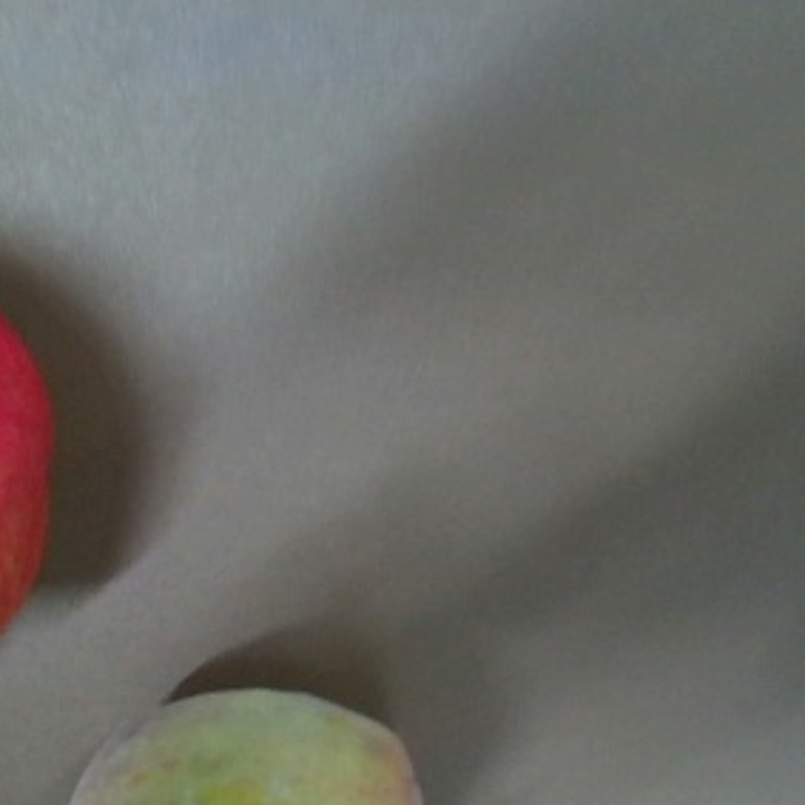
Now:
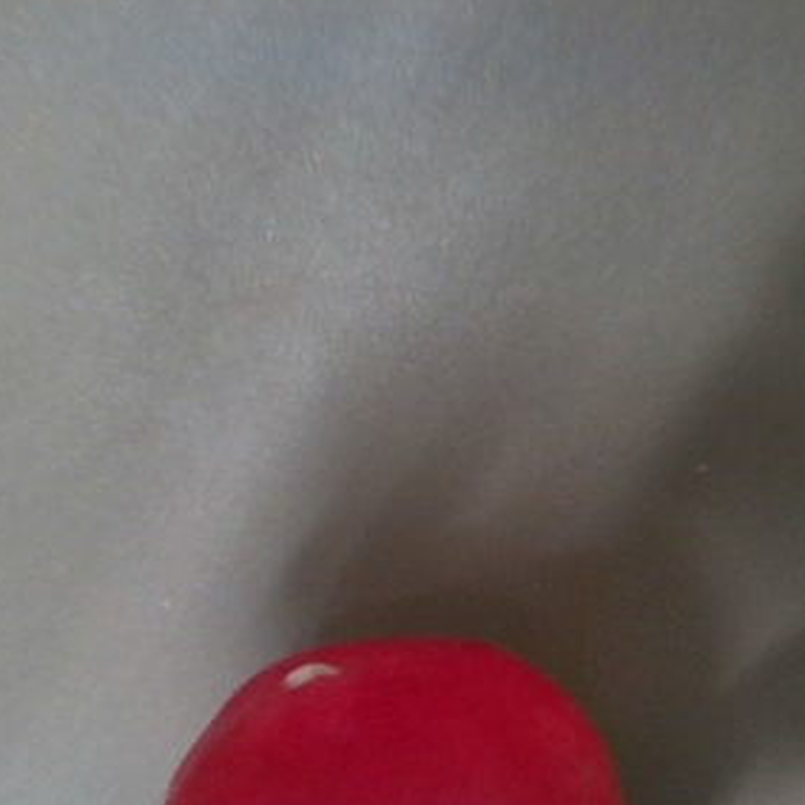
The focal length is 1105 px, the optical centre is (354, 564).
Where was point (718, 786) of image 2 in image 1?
[156, 505]
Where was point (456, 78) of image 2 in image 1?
out of view
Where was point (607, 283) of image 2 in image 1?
[158, 9]
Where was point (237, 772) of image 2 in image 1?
out of view
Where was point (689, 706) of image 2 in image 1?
[147, 423]
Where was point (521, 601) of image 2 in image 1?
[25, 287]
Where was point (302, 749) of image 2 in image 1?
out of view
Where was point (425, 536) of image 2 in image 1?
out of view
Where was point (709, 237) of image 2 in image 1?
out of view
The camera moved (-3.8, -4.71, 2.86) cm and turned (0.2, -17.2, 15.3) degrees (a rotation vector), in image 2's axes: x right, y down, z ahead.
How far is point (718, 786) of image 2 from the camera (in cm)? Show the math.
Same point in image 1: (156, 505)
Lens distortion: small
With the camera's turn undone = (156, 505) rotated by (-0.2, 17.2, -15.3) degrees = (479, 519)
Shift in y = 519 - 786 = -267 px
Pixels from centre = 519 - 564 = -45 px
Depth = (focal length · move down - pixels from centre · move ahead) / shift = (1105 · (-4.71) - (-45) · 2.86) / (-267) = (-5204.55 - (-128.7)) / (-267) = -5075.85 / (-267) = 19.0 cm
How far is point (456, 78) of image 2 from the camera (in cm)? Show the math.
Same point in image 1: out of view, so can't triangulate
Depth ≈ 15.6 cm
